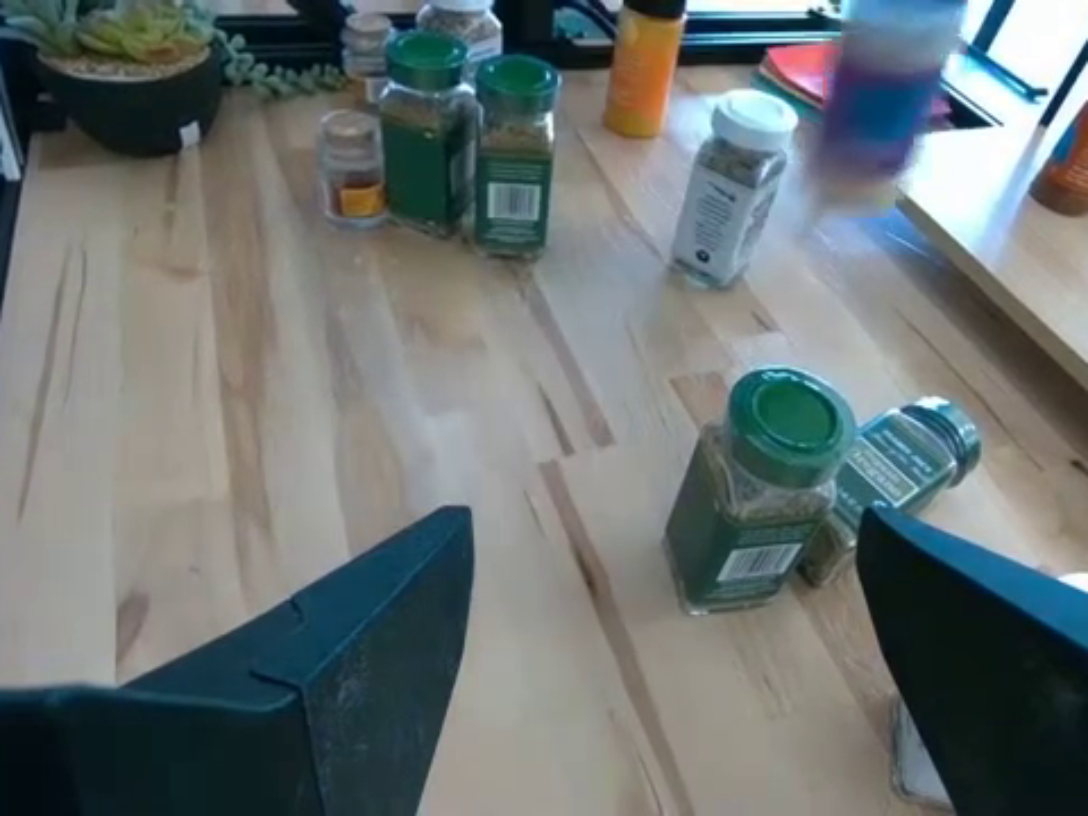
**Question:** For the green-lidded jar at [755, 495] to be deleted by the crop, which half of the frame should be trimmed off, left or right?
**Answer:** right

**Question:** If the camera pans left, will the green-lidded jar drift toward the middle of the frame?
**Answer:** no

